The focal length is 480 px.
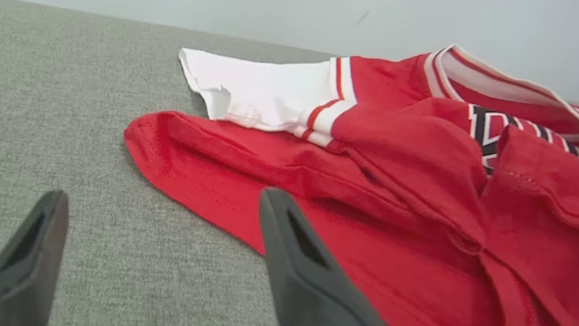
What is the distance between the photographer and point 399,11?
0.639m

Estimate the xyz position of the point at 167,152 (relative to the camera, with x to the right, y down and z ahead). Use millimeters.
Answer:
(-56, -5, 219)

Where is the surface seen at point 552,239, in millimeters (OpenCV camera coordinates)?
(108, 32, 235)

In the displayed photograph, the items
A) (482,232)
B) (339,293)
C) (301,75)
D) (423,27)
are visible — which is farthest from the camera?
(423,27)

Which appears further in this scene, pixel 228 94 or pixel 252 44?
pixel 252 44

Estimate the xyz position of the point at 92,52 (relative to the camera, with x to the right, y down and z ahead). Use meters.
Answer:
(-0.127, -0.073, 0.295)

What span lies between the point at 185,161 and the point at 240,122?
0.128 feet

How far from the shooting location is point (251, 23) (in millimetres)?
593

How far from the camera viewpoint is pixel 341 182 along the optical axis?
0.226 meters

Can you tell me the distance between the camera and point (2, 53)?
260 millimetres

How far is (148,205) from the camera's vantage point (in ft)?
0.652

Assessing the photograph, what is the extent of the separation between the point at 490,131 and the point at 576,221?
53 mm

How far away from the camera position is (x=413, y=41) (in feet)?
2.191

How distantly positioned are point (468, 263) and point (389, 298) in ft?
0.138

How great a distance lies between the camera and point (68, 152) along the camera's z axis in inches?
8.09

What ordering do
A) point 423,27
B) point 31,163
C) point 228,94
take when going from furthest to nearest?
point 423,27 > point 228,94 > point 31,163

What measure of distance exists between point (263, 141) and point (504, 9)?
543 mm

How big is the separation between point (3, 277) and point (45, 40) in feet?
0.886

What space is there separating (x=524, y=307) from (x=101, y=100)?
0.694ft

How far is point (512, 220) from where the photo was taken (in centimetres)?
23.7

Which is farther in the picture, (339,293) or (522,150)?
(522,150)

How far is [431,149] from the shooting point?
232mm
